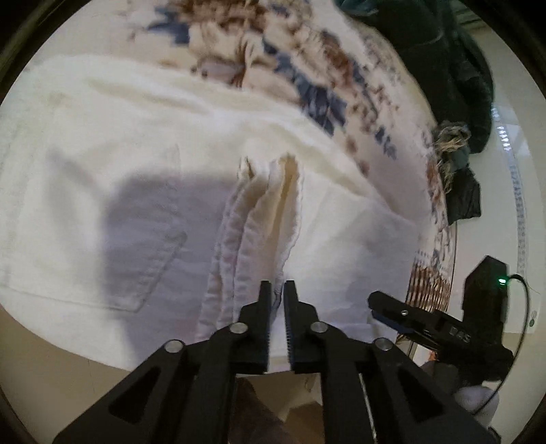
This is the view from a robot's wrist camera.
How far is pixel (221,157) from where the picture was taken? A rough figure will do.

6 inches

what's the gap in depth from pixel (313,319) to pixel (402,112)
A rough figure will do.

9 inches

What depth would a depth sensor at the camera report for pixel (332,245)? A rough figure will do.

8 inches

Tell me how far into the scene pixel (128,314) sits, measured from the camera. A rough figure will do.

4 inches

